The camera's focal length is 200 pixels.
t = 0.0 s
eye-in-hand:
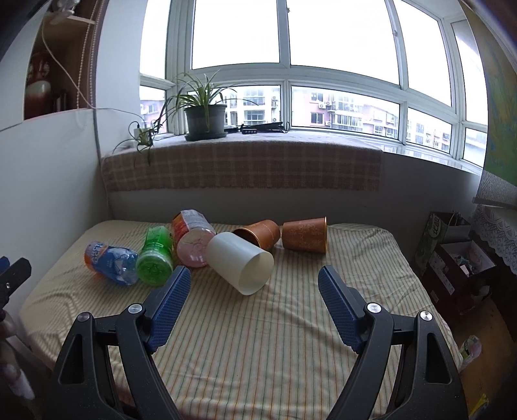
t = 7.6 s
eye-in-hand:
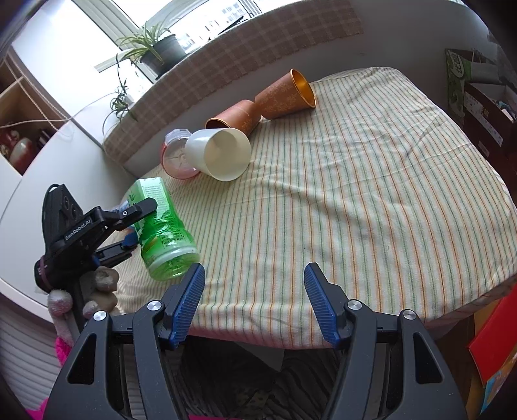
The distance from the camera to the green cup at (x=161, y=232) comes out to 192 millimetres.
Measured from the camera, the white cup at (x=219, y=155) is 264 millimetres away.
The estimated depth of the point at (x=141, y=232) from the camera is 197 millimetres.
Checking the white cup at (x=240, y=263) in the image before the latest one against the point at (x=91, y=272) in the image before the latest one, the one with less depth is the white cup at (x=240, y=263) in the image before the latest one.
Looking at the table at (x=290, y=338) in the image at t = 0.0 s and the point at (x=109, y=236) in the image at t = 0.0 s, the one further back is the point at (x=109, y=236) in the image at t = 0.0 s.
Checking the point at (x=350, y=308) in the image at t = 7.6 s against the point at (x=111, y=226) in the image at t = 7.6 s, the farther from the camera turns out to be the point at (x=111, y=226) in the image at t = 7.6 s.
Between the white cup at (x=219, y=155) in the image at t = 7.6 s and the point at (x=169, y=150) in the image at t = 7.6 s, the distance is 108 millimetres.
